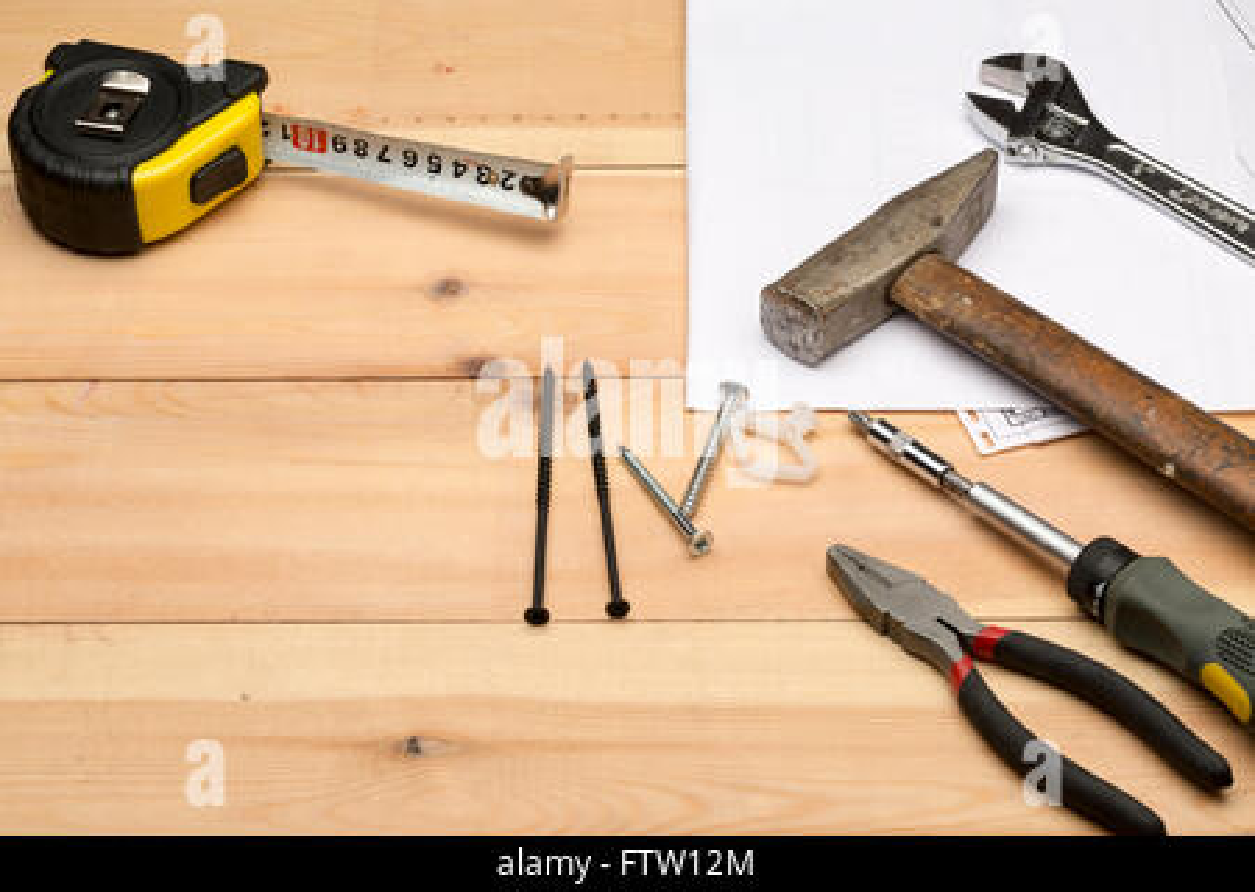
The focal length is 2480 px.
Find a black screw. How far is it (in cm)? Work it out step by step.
Position in the image: (542, 503)
Edges: (536, 623), (548, 369)
Size in the image = sqrt((548 - 536)**2 + (623 - 369)**2) = 254 px
True size ~ 8.0 cm
Depth = focal length * true size / size in the image = 2480 * 8.0 / 254 = 78.1 cm
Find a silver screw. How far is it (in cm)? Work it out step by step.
Position in the image: (712, 444)
Edges: (687, 517), (737, 386)
Size in the image = sqrt((737 - 687)**2 + (517 - 386)**2) = 140 px
True size ~ 4.8 cm
Depth = focal length * true size / size in the image = 2480 * 4.8 / 140 = 85.0 cm
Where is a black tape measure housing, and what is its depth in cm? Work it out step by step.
Position in the image: (110, 157)
Edges: (18, 185), (266, 82)
Size in the image = sqrt((266 - 18)**2 + (185 - 82)**2) = 269 px
True size ~ 9.4 cm
Depth = focal length * true size / size in the image = 2480 * 9.4 / 269 = 86.7 cm
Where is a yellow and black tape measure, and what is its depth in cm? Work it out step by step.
Position in the image: (210, 146)
Edges: (9, 135), (567, 174)
Size in the image = sqrt((567 - 9)**2 + (174 - 135)**2) = 559 px
True size ~ 19.8 cm
Depth = focal length * true size / size in the image = 2480 * 19.8 / 559 = 87.8 cm
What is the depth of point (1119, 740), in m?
0.744
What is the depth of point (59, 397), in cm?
84.6
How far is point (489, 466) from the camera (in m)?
0.823
